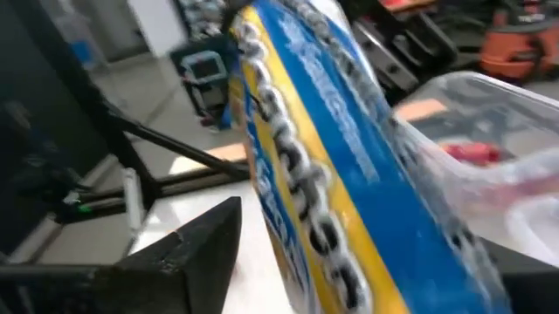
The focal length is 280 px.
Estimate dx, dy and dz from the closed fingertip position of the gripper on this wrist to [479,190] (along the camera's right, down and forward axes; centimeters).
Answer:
(23.4, 2.1, 23.7)

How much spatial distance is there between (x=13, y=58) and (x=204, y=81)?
4.617 ft

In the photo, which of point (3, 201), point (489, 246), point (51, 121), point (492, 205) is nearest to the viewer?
point (489, 246)

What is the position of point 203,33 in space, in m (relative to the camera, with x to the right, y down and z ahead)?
(-0.668, -1.084, 2.432)

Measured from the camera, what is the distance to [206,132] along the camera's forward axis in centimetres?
275.1

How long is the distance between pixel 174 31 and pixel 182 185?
177.69 inches

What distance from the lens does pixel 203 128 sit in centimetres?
284.4

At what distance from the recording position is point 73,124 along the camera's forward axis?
256.8 centimetres

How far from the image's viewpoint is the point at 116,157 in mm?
603

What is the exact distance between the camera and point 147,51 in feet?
15.194

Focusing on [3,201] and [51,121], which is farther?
[51,121]

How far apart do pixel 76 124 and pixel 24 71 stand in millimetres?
556

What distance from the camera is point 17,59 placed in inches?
84.87

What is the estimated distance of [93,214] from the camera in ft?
2.302

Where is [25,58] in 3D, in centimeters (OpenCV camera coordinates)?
(-200.3, -78.8, 220.6)

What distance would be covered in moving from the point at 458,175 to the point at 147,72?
5.542 metres

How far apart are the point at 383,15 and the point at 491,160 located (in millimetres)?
348

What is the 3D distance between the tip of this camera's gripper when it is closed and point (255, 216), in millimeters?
455

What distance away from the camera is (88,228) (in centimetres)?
65.8

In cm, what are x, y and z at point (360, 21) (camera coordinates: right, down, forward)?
(4.8, -8.3, 16.9)

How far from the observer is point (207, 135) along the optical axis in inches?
105.78

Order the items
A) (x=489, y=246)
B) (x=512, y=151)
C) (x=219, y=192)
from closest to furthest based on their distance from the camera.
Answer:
(x=489, y=246) < (x=512, y=151) < (x=219, y=192)

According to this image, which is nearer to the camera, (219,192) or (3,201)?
(219,192)

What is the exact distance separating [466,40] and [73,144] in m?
3.921

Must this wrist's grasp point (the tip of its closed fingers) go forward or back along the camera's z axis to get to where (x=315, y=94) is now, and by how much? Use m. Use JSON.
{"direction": "back", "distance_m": 0.041}

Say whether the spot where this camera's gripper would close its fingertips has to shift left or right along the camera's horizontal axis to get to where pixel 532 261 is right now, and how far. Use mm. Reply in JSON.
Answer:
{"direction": "right", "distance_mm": 43}

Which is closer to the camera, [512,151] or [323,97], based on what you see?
[323,97]
